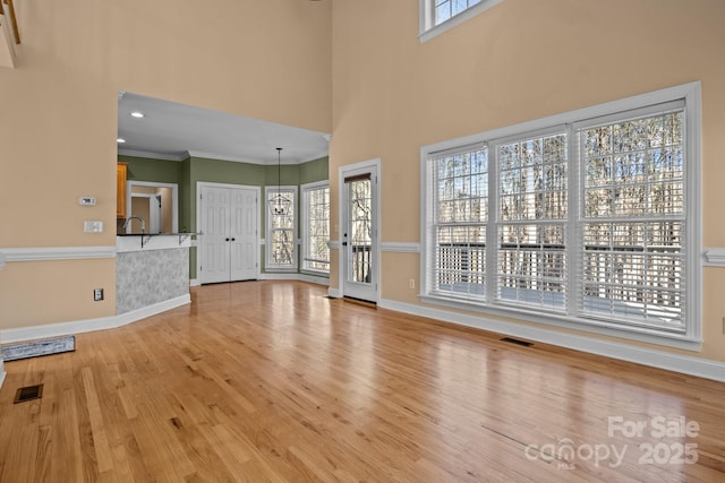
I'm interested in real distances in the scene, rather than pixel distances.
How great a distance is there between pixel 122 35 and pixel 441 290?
4.81 metres

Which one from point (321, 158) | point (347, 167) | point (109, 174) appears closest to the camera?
point (109, 174)

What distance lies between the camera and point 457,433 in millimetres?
2004

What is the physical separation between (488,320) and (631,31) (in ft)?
9.69

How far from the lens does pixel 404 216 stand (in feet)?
16.8

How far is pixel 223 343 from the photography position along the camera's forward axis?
3654mm

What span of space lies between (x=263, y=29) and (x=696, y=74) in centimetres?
510

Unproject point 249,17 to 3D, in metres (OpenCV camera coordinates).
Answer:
(-1.60, -3.19, 5.32)

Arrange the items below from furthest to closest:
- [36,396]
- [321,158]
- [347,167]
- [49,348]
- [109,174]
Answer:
[321,158] > [347,167] > [109,174] > [49,348] > [36,396]

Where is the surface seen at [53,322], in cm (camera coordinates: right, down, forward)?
(-322, 85, 390)

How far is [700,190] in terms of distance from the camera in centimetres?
279

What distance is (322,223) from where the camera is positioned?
26.8ft

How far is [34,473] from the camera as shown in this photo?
1.67m

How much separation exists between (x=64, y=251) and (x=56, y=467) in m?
2.95

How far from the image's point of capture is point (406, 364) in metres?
3.08

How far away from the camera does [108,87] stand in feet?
13.7

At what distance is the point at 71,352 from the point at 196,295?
309 centimetres

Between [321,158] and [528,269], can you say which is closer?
[528,269]

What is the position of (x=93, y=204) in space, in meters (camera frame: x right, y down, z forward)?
(-2.93, -0.41, 4.07)

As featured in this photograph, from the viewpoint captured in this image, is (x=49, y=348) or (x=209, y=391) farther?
(x=49, y=348)

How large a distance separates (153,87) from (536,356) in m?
5.11

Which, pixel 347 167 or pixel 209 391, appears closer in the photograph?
pixel 209 391

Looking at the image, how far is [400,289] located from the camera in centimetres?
521
